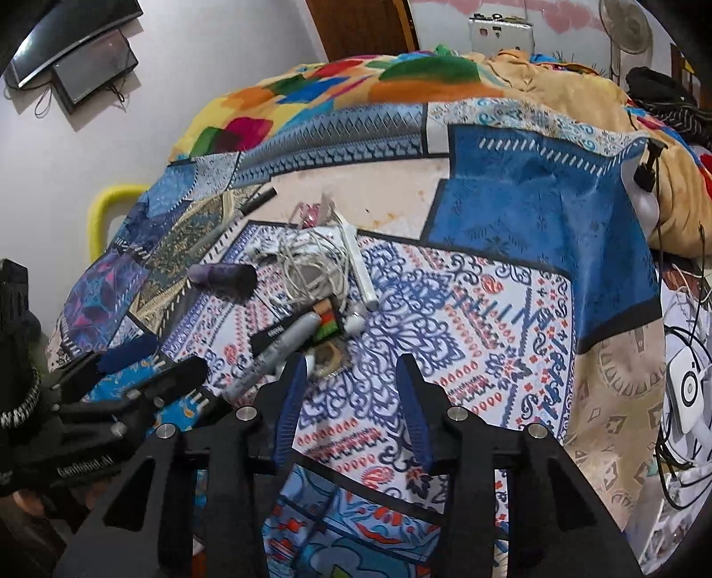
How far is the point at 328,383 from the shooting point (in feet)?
0.53

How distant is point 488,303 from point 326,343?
10.7cm

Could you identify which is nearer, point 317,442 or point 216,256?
point 317,442

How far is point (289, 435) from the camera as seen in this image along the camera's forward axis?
81 mm

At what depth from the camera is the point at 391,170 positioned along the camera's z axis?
0.29m

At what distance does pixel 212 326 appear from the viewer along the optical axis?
0.22m

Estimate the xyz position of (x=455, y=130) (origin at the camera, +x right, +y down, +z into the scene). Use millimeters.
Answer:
(127, -193, 263)

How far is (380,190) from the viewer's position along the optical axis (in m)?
0.25

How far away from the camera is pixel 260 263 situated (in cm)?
24.0

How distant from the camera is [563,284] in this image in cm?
15.0

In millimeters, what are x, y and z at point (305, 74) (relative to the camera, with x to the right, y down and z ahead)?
(-128, -677, 634)

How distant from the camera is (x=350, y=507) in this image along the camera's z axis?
11.6 centimetres

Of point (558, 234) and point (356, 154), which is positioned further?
point (356, 154)

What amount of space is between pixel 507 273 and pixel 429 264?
0.06m

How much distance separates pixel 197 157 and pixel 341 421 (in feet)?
2.15

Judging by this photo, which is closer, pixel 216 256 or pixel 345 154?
pixel 216 256

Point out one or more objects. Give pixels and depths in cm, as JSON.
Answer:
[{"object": "bed", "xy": [512, 311], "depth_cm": 15.2}]

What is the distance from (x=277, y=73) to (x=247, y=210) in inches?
80.43
